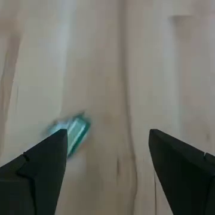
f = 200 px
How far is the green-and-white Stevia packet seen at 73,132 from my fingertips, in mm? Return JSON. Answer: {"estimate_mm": 33}
